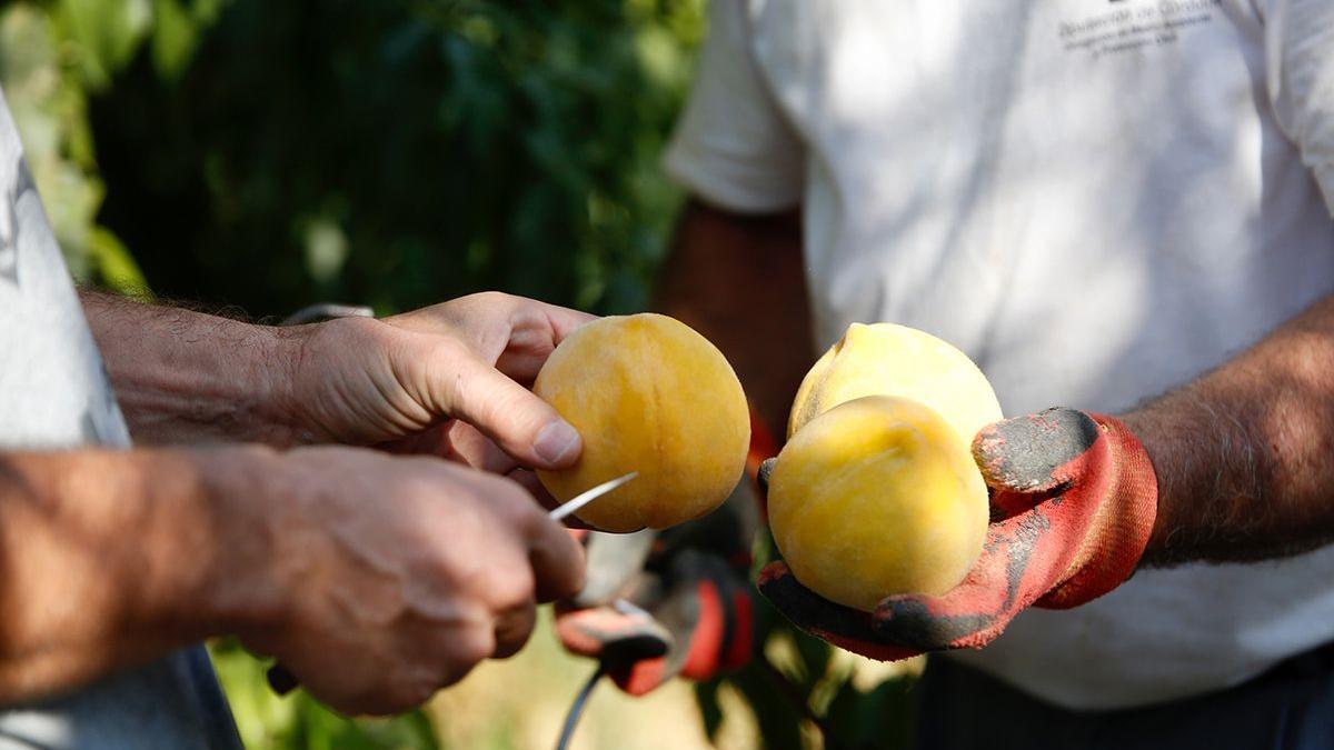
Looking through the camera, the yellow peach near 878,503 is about 27.8 inches away.
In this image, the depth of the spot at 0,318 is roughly 24.9 inches.
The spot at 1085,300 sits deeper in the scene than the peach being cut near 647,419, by 6.4 inches.
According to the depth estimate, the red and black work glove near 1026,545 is 28.8 inches from the camera.
